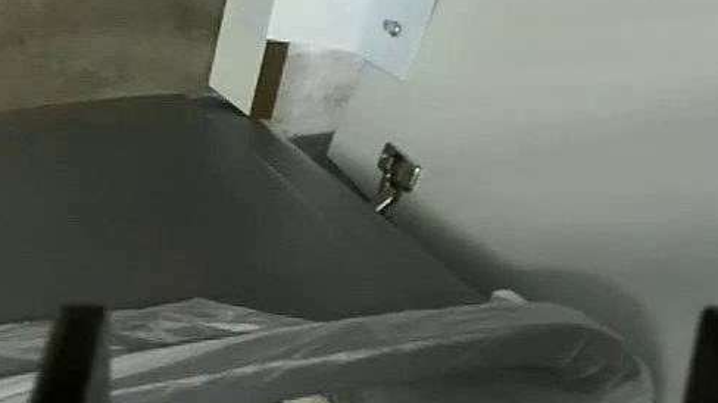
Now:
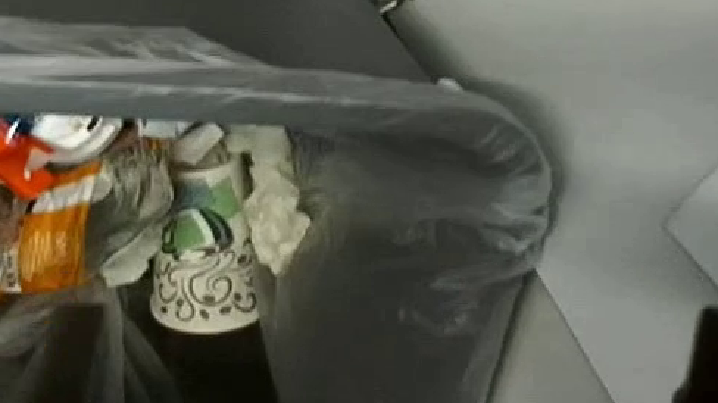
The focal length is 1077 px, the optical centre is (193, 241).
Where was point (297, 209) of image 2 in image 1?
out of view
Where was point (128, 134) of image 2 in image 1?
out of view
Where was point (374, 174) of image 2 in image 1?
[435, 402]
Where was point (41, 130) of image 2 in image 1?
out of view
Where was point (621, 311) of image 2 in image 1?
out of view
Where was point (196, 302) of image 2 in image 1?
out of view
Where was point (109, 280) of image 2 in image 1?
out of view
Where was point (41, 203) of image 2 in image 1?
out of view
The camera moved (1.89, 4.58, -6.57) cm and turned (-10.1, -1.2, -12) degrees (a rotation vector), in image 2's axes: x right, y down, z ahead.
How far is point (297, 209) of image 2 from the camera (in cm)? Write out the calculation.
Same point in image 1: out of view, so can't triangulate
Depth by eye ≈ 67.3 cm
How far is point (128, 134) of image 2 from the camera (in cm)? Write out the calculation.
Same point in image 1: out of view, so can't triangulate
Depth by eye ≈ 67.0 cm
